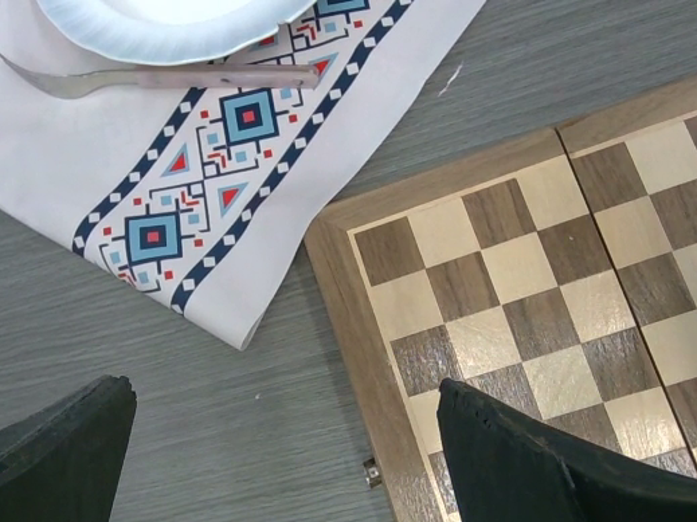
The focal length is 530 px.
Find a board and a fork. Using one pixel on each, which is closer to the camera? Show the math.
Board: pixel (544, 269), depth ≈ 26.6 cm
Fork: pixel (297, 77), depth ≈ 31.6 cm
Comparison: 26.6 < 31.6
Closer: board
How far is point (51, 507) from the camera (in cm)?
9.9
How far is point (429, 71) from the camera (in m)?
0.306
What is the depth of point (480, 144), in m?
0.303
